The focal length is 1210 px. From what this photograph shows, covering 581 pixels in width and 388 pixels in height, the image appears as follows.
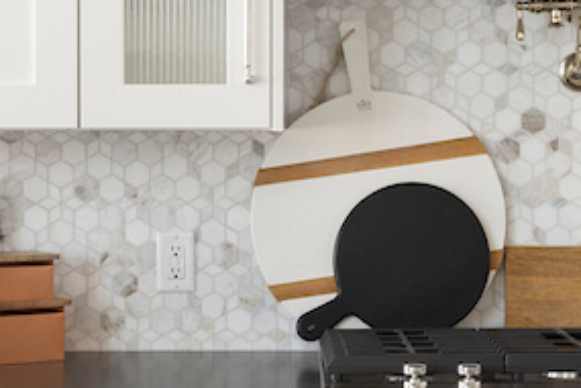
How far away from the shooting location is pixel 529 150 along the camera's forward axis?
2.63m

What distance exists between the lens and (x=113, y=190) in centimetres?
263

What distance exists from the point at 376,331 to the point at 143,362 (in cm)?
48

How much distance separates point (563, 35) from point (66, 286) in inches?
47.8

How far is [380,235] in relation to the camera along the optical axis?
259 cm

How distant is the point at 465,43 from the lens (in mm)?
2623

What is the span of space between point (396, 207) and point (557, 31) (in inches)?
20.5

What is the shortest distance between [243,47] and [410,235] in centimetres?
59

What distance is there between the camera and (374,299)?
259 cm

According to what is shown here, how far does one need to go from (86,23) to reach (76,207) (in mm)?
513

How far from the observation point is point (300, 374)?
2.33 metres

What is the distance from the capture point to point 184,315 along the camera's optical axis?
264 centimetres

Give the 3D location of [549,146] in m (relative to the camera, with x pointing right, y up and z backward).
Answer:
(0.56, 0.10, -2.63)

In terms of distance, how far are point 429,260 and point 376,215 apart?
0.49ft

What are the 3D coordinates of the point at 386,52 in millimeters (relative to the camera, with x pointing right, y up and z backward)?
(208, 308, -2618)

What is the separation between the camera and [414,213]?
2.59 metres

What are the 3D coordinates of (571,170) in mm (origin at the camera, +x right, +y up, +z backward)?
(611, 51, -2632)

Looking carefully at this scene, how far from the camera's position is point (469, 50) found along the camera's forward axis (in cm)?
262
